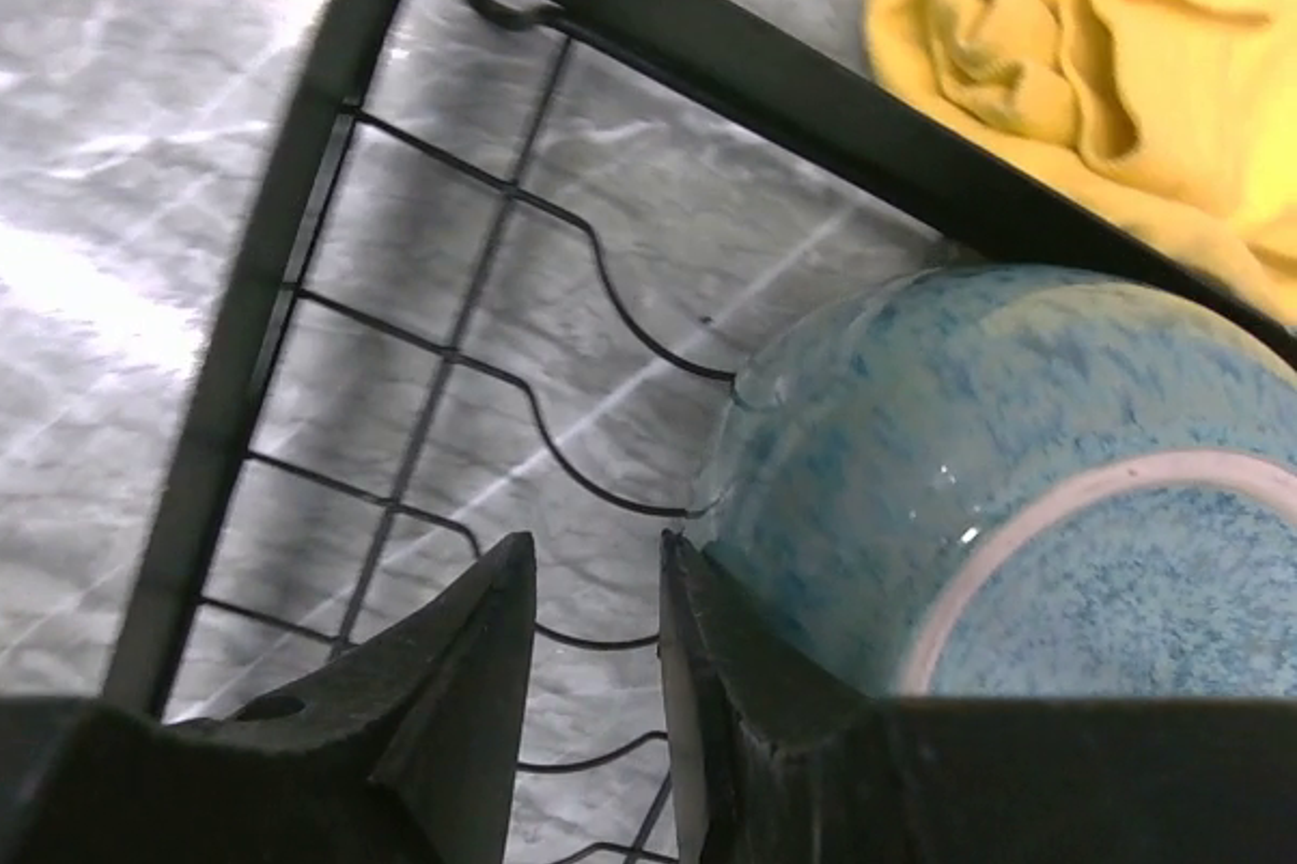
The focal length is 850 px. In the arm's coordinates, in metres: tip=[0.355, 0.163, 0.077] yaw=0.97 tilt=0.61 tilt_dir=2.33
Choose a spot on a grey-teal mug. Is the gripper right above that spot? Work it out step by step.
Grey-teal mug: at (998, 498)
Going straight down, the gripper lands at: (567, 451)
Error right in the image ~ 0.047 m
Error up in the image ~ 0.024 m (measured parallel to the ground, though from here the point appears below the landing spot)
Image right, in the arm's axes = (cos(yaw), sin(yaw)) = (cos(0.97), sin(0.97)) = (0.565, 0.825)
Image up, in the arm's axes = (-sin(yaw), cos(yaw)) = (-0.825, 0.565)
Move = error right * image right + error up * image up = 0.047 * (0.565, 0.825) + 0.024 * (-0.825, 0.565) = (0.007, 0.052) m
New position = tip + move = (0.355, 0.163) + (0.007, 0.052) = (0.362, 0.215) m
Distance to move = sqrt(0.007**2 + 0.052**2) = 0.052 m
Lined up (within 0.02 m)? 0.052 >= 0.02, so no
